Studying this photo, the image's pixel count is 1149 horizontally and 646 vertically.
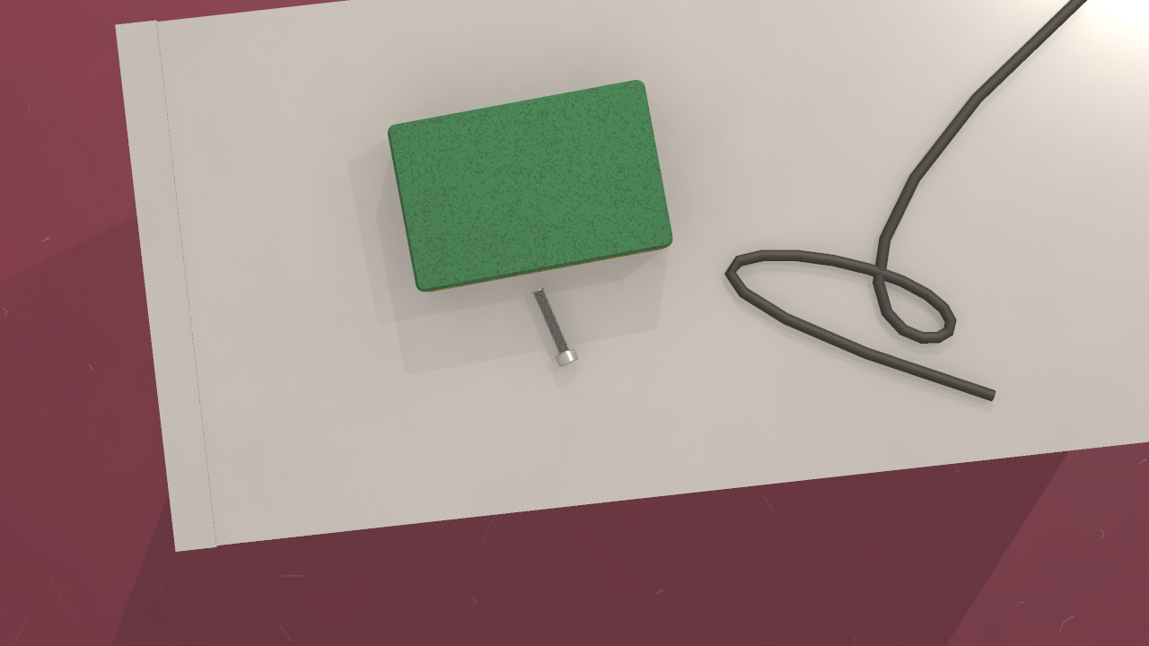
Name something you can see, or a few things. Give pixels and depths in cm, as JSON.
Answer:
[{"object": "sponge", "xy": [530, 186], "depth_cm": 59.9}]

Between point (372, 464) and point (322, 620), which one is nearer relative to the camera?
point (372, 464)

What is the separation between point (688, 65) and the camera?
0.623m

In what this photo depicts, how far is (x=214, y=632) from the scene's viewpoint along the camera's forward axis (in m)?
1.046

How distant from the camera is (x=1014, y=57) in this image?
0.619 meters

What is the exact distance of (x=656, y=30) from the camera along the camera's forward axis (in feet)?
2.042

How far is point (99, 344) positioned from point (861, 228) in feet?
1.902

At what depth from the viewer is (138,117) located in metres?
0.622

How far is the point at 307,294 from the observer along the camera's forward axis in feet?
2.046

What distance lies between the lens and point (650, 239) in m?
0.599

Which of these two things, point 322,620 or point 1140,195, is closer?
point 1140,195

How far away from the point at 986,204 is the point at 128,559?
627 mm

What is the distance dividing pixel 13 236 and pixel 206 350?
0.472m

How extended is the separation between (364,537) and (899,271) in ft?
1.678

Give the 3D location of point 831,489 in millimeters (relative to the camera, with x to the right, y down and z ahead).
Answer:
(158, 102, 1044)

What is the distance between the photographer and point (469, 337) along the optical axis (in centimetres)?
62.4

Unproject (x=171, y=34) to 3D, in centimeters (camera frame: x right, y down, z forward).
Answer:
(-14.8, -10.6, 62.3)
